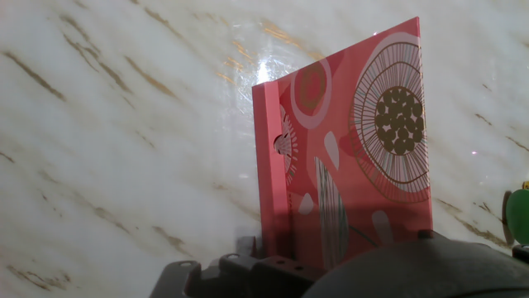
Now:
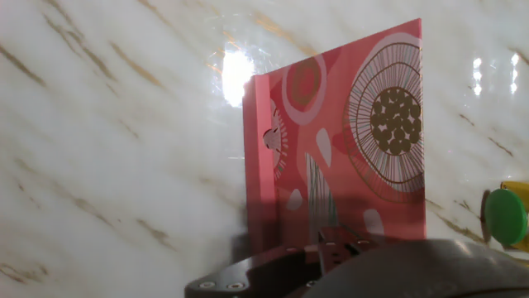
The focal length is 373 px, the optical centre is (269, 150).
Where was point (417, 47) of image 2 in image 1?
[416, 46]
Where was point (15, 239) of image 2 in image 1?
[39, 248]
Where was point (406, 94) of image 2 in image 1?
[407, 93]
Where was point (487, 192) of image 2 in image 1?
[508, 193]
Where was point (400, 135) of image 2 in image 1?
[404, 134]
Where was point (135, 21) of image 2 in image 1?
[149, 35]
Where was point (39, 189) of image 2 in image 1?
[61, 199]
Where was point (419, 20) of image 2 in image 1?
[417, 18]
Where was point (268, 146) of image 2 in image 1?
[279, 152]
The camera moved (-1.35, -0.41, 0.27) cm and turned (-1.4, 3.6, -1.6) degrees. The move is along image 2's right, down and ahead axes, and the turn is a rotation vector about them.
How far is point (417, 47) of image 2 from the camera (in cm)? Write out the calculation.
In image 1: (416, 46)
Lens distortion: small
With the camera's turn undone = (416, 46) rotated by (1.4, -3.6, 1.6) degrees = (393, 42)
Shift in x = 393 - 417 = -24 px
Pixels from centre = 393 - 269 = 124 px
Depth = (focal length * move right - pixels from centre * move ahead) / shift = (373 * (-1.35) - 124 * 0.27) / (-24) = (-503.55 - 33.48) / (-24) = -537.03 / (-24) = 22.4 cm
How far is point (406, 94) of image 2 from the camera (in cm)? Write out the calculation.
In image 1: (407, 93)
Lens distortion: small
With the camera's turn undone = (407, 93) rotated by (1.4, -3.6, 1.6) degrees = (383, 88)
Shift in x = 383 - 406 = -23 px
Pixels from centre = 383 - 269 = 114 px
Depth = (focal length * move right - pixels from centre * move ahead) / shift = (373 * (-1.35) - 114 * 0.27) / (-23) = (-503.55 - 30.78) / (-23) = -534.33 / (-23) = 23.2 cm
